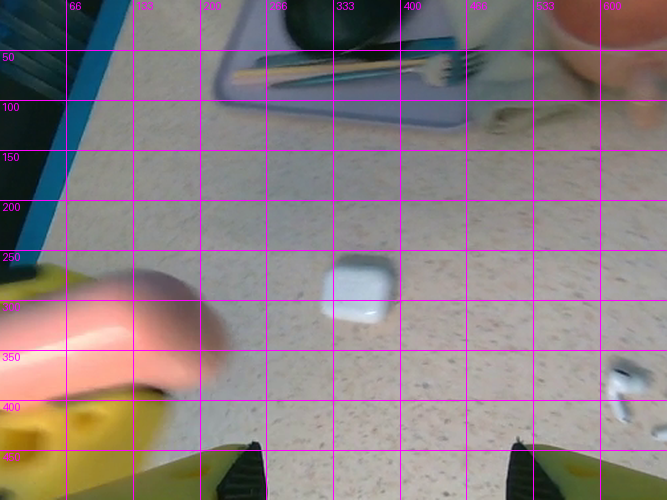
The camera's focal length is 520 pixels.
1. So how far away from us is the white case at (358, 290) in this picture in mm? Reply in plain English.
Depth: 397 mm.
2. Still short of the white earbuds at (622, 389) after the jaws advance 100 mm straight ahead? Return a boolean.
true
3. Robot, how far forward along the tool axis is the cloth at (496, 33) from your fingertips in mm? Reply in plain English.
I'd say 360 mm.
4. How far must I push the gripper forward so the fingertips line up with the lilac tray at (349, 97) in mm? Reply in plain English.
The lilac tray at (349, 97) is 421 mm ahead.
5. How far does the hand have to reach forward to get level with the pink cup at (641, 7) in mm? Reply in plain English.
335 mm or so.
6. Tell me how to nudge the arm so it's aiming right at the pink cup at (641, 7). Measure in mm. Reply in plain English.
I'd say 180 mm to the right and 83 mm up.
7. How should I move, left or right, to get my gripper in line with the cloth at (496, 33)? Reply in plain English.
My answer: right.
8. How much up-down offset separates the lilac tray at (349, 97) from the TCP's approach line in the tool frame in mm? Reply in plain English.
I'd say 11 mm up.
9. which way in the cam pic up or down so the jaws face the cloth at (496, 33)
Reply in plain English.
Up, in the camera frame.
